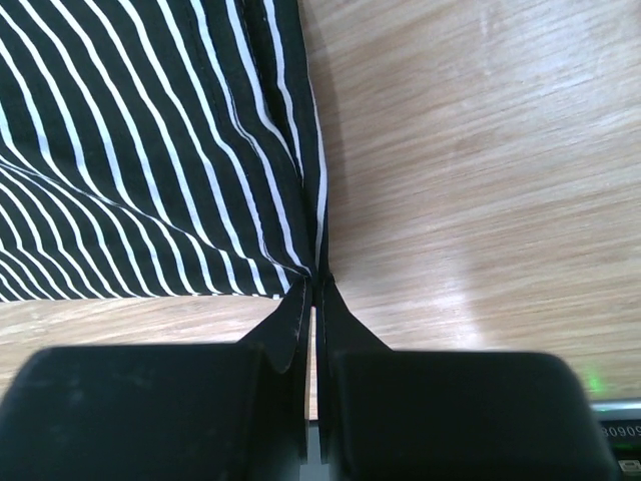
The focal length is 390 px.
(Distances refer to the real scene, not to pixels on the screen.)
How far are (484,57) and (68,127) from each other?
133 millimetres

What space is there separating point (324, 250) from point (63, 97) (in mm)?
101

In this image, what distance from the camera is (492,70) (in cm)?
10.1

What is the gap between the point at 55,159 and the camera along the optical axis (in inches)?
5.45

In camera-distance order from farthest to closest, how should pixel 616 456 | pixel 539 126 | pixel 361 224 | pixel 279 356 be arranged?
pixel 616 456
pixel 361 224
pixel 539 126
pixel 279 356

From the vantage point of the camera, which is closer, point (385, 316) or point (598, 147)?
point (598, 147)

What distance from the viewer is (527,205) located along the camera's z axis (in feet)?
0.39

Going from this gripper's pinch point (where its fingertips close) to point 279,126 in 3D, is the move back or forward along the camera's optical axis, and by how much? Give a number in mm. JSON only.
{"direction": "back", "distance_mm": 29}

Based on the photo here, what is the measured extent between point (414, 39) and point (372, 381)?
0.309 ft

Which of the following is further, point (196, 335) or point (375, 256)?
point (196, 335)

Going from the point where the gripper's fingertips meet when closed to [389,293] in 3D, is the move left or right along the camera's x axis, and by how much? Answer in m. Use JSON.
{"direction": "right", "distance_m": 0.029}

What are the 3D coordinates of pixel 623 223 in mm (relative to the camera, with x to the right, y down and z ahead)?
(91, -5, 117)

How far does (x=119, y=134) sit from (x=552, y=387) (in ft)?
0.46

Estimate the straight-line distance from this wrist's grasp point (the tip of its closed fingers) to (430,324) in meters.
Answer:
0.05

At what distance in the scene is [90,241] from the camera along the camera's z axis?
16.4 centimetres

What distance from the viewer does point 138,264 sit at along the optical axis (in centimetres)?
16.5

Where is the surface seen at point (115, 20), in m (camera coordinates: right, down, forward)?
(-0.059, -0.063, 0.111)

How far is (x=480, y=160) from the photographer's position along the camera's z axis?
0.12m

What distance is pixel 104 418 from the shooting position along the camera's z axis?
0.102 ft

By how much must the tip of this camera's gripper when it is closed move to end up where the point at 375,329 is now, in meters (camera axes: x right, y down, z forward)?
(0.025, 0.019, 0.014)

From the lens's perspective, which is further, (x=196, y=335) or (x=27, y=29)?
(x=196, y=335)

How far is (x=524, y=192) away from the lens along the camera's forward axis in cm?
11.8

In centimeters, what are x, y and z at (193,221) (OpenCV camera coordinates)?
(-4.7, -0.7, 14.3)

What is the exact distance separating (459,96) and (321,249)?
2.52 inches

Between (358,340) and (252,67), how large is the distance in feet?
0.26

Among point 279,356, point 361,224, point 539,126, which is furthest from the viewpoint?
point 361,224

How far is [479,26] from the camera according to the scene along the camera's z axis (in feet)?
0.31
